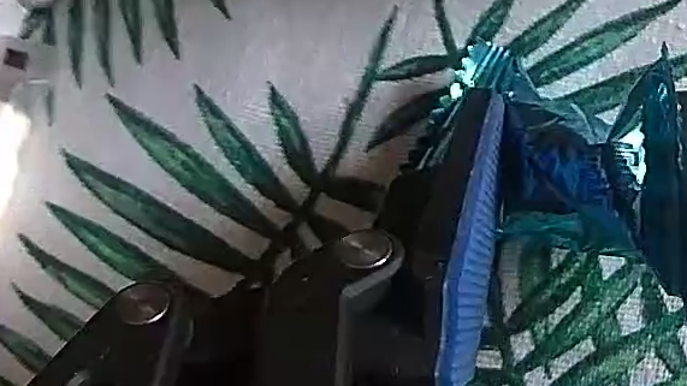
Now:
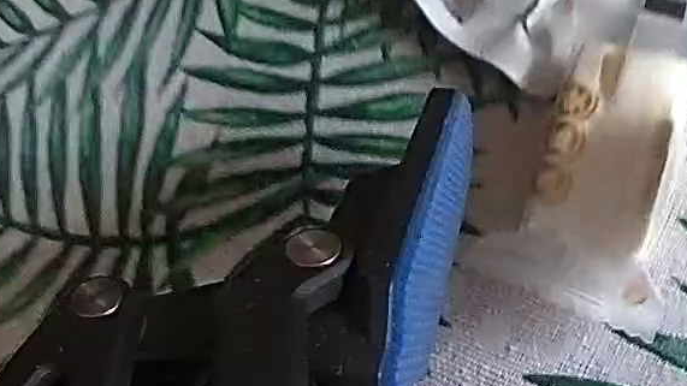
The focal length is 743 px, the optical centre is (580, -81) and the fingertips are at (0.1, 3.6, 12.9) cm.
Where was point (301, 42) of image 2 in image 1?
out of view
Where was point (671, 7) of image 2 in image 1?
[20, 59]
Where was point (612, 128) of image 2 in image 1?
out of view
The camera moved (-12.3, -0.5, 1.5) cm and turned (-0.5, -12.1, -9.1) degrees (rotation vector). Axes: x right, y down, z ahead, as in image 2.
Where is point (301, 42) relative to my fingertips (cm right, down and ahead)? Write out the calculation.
Same point in image 1: out of view, so can't triangulate
Depth ≈ 15.7 cm
Right of the camera ≈ -6.3 cm
Down from the camera ≈ 2.8 cm
Offset = (right, down, depth) - fingertips = (-6.3, 2.8, 15.7) - (0.1, 3.6, 12.9) = (-6.4, -0.8, 2.8) cm
Would closing now pinch that exact spot? no
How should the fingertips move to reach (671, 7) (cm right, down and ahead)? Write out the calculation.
Same point in image 1: (20, 59)
Lens distortion: too large to triangulate
Depth ≈ 14.7 cm
Right of the camera = (x - centre x) * depth / focal length = (671 - 580) * 14.7 / 743 = 1.8 cm
Down from the camera = (y - centre y) * depth / focal length = (7 - (-81)) * 14.7 / 743 = 1.7 cm
Offset = (right, down, depth) - fingertips = (1.8, 1.7, 14.7) - (0.1, 3.6, 12.9) = (1.7, -1.9, 1.8) cm
Would closing now pinch that exact spot? no
